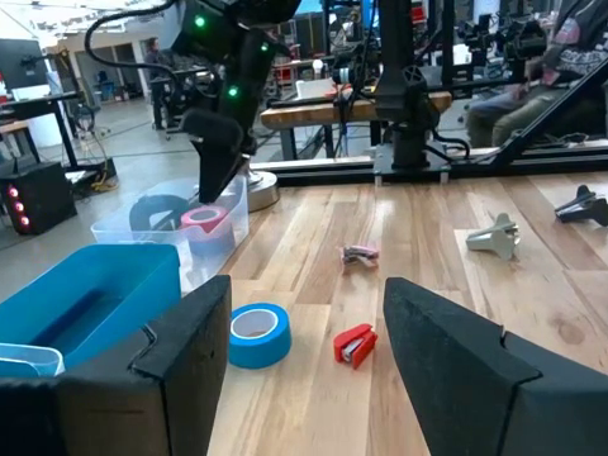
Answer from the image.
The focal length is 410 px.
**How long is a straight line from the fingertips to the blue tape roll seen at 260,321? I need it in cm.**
27.8 cm.

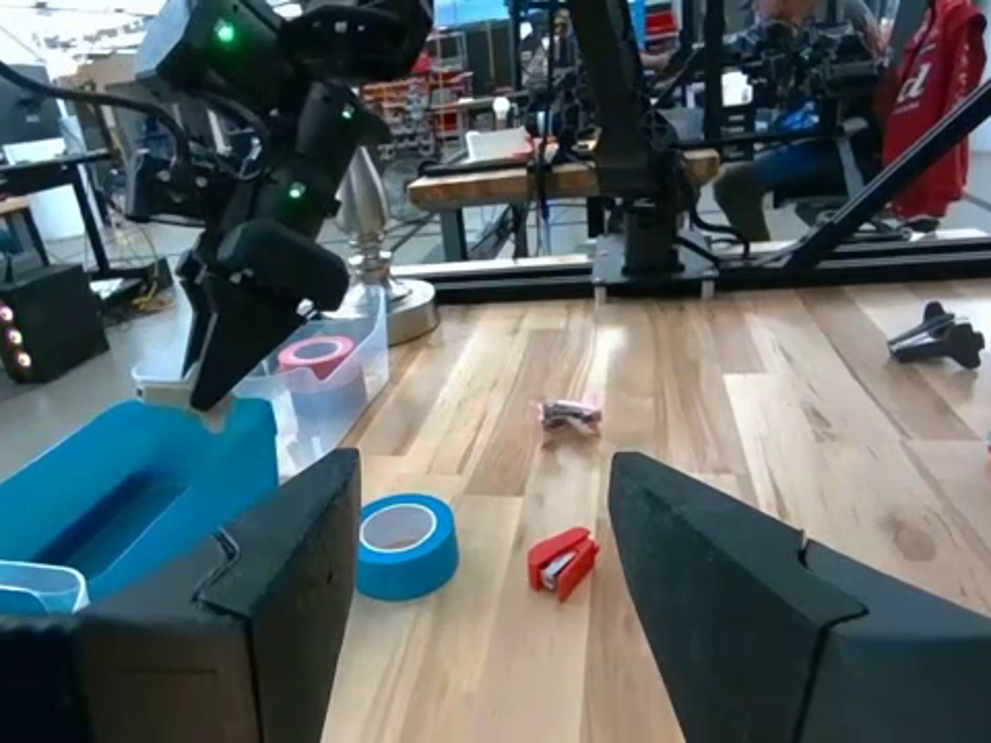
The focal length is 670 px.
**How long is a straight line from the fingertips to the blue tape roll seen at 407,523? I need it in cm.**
27.8 cm.

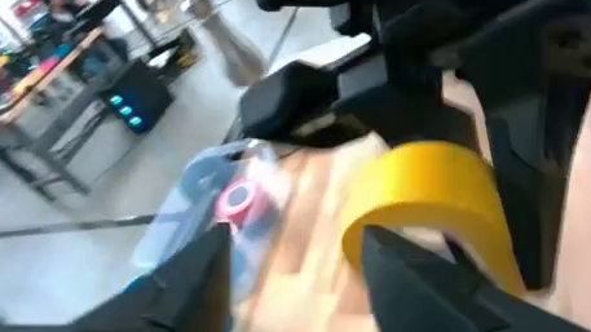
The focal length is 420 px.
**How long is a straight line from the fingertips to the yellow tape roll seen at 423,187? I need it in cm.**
4.1 cm.

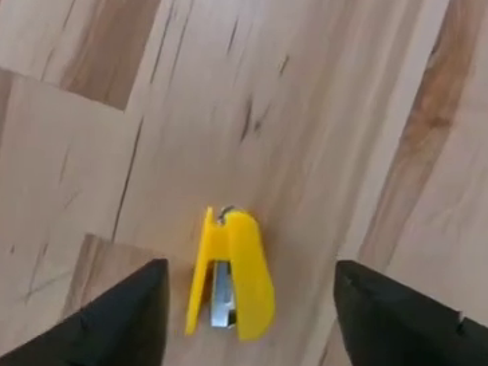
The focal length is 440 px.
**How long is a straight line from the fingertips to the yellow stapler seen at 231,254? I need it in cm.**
1.9 cm.

